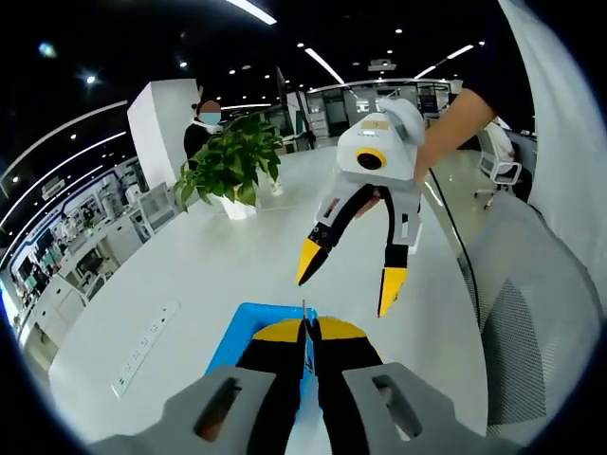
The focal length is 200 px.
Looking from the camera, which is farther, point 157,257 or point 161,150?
point 161,150

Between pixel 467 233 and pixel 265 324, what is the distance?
1.94m

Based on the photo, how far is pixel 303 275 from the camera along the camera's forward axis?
206 millimetres

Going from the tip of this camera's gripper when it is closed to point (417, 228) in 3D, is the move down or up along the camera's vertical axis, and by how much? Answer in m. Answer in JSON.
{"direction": "up", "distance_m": 0.058}

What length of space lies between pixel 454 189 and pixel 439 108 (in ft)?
13.02

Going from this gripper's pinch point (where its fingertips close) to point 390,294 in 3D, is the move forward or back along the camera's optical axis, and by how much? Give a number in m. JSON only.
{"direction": "forward", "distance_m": 0.044}

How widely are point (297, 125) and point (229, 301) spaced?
69.48 inches

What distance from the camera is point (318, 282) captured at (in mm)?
362

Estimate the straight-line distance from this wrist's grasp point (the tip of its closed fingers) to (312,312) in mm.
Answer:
140

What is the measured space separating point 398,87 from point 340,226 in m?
6.26

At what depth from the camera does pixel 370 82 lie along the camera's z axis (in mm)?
4448

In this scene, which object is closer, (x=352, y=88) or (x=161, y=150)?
(x=161, y=150)

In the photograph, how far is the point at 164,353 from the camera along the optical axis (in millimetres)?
253

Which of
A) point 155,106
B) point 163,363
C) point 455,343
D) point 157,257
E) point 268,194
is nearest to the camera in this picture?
point 455,343

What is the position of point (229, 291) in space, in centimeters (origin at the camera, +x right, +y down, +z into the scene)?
(-16.4, 13.2, 38.5)

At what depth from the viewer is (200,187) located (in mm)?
581

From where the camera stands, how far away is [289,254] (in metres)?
0.45

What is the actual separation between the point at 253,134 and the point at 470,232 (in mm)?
1942

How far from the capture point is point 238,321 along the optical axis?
0.26m

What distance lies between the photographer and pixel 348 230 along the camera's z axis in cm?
48.1

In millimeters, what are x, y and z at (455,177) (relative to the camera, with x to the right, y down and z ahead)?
(2335, -803, 2440)

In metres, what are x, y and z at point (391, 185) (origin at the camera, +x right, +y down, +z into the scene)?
(0.084, -0.043, 0.184)

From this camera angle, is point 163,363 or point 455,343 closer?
point 455,343

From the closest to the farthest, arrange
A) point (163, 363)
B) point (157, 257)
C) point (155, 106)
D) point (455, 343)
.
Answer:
point (455, 343) < point (163, 363) < point (157, 257) < point (155, 106)

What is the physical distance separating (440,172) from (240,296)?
3.46m

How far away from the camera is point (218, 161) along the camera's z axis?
528 mm

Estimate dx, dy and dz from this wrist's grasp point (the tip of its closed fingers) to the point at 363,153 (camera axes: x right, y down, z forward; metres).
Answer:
(0.044, -0.122, 0.040)
